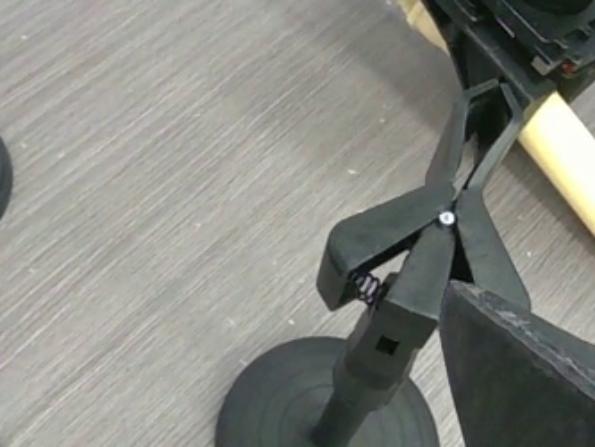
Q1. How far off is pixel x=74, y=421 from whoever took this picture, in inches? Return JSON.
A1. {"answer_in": 15.1}

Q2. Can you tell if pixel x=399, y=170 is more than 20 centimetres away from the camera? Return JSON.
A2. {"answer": true}

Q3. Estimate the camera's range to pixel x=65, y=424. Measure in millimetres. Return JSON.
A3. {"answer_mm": 381}

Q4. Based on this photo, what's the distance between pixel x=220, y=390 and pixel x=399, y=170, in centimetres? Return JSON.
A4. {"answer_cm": 17.3}

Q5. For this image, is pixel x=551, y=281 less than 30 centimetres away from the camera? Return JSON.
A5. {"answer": false}

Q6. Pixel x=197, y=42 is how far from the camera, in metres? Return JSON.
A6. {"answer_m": 0.508}

